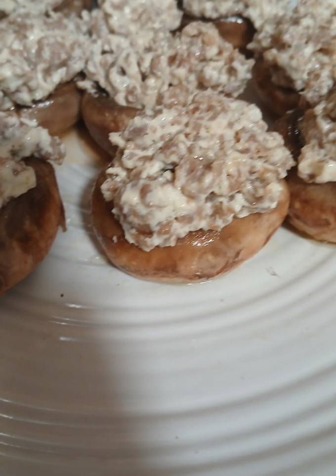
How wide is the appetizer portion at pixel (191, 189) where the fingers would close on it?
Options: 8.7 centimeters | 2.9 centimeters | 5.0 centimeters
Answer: 5.0 centimeters
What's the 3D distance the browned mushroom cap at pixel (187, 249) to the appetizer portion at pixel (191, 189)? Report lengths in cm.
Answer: 1.6 centimeters
